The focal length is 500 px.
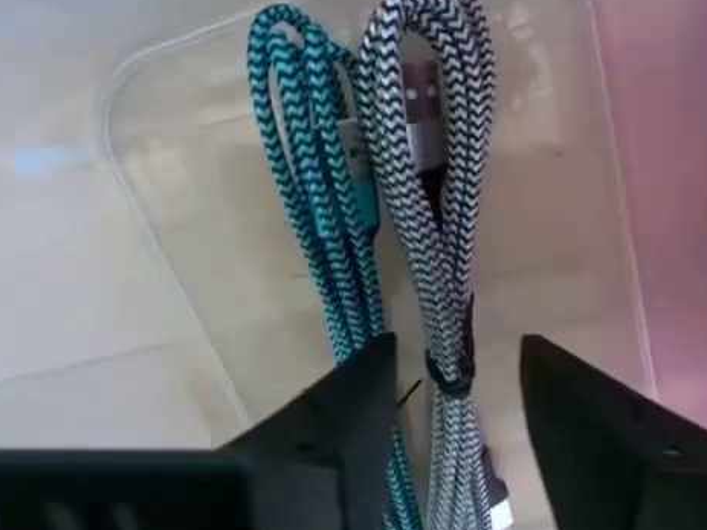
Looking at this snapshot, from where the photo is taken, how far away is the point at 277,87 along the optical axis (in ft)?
0.36

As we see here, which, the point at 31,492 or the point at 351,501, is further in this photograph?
the point at 351,501

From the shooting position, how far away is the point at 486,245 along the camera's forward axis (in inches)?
4.85

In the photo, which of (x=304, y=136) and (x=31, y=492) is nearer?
(x=31, y=492)

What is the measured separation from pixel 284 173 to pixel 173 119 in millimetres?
30

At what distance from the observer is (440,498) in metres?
0.13

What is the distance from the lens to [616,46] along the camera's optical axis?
0.10 m

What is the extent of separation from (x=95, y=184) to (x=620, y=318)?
0.456 ft

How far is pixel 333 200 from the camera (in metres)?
0.11

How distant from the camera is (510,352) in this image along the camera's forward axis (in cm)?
13.3

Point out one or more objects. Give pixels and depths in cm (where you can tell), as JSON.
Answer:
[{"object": "bin", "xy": [164, 190], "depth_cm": 12.6}, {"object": "teal braided cable", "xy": [307, 190]}, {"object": "black-and-white braided cable", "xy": [429, 173]}]

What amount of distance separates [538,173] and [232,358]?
3.74 inches

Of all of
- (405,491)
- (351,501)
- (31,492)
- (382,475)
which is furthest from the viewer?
(405,491)

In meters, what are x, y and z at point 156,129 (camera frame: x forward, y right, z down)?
(0.121, -0.045, -0.032)

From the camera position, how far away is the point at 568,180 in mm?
115

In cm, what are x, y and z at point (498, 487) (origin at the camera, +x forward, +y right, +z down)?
(14.2, 4.3, 6.7)

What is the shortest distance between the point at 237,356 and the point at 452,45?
9.7 centimetres

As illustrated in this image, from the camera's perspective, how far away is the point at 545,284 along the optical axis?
0.12m
